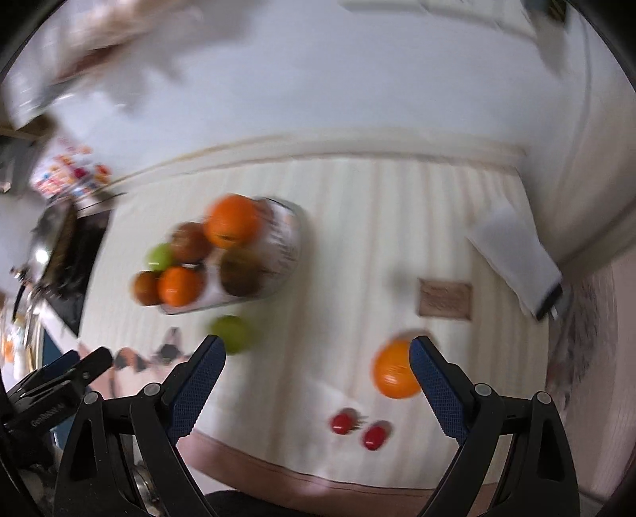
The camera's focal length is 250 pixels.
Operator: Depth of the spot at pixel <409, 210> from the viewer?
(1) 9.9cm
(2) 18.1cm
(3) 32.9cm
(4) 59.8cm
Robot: 3
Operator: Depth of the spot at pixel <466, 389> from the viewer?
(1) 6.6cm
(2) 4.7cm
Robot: 1
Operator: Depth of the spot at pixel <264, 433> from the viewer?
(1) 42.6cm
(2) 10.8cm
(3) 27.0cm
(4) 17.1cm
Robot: 3
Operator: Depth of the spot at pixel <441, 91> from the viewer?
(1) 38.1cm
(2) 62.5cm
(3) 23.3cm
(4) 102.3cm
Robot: 3
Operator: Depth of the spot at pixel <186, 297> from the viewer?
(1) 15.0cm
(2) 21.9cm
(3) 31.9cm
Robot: 3
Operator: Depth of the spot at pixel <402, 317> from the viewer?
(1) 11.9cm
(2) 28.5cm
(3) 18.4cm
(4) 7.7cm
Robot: 2
